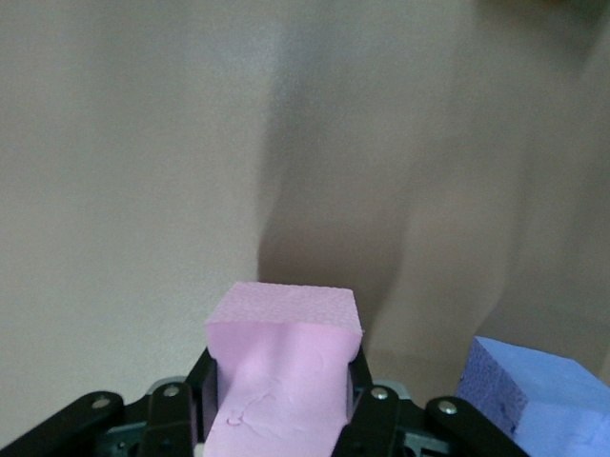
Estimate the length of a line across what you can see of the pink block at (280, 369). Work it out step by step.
True span ≈ 4.7 cm
Endpoints: (219, 369), (347, 371)
Apparent span = √((347 − 219)² + (371 − 369)²) = 128 px
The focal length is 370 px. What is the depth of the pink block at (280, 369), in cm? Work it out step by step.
Depth = focal length × true span ÷ apparent span = 370 × 4.7 ÷ 128 = 13.6 cm
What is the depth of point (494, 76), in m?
0.188
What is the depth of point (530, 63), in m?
0.187
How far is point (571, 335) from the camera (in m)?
0.213
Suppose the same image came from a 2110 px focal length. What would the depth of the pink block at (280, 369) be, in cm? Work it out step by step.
Depth = focal length × true span ÷ apparent span = 2110 × 4.7 ÷ 128 = 77.5 cm
